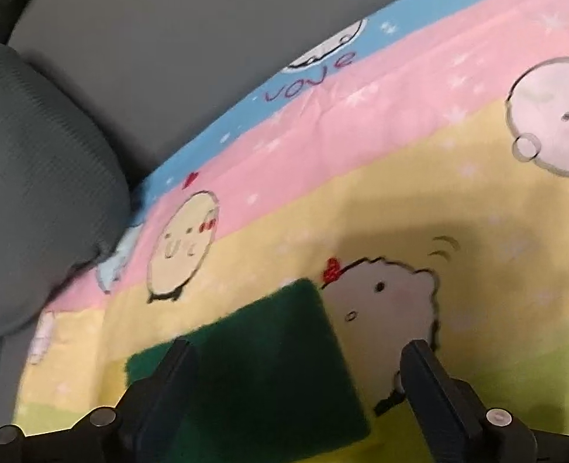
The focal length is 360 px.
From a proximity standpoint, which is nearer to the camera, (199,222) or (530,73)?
(530,73)

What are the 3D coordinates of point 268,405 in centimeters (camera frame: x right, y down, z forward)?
(-0.6, 5.5, 10.5)

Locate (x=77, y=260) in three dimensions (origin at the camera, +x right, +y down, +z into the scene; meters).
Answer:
(-0.247, 0.031, 0.379)

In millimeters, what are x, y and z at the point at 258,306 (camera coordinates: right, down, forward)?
(-10, 27, 130)

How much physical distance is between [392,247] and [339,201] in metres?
0.05

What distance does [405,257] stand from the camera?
14.4 centimetres

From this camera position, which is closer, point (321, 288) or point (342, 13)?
point (321, 288)

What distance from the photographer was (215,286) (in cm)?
22.3

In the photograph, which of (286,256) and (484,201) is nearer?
(484,201)

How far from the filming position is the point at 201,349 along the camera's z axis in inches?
5.07

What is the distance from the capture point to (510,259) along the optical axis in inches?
4.36

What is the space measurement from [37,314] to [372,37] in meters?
0.56

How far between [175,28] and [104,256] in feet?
0.90

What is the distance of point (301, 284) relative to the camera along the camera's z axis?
12.9 cm

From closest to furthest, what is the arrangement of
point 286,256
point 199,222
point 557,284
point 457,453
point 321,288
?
point 457,453 < point 557,284 < point 321,288 < point 286,256 < point 199,222

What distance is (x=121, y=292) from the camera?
0.33 m

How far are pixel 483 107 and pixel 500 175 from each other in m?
0.04

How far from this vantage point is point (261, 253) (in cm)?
21.0

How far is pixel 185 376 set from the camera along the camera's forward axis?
0.10 metres

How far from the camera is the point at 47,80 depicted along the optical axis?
364 mm

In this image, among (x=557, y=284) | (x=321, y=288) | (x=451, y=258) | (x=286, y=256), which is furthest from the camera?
(x=286, y=256)

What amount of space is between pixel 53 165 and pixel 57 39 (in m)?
0.18

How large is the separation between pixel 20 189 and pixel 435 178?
398 millimetres
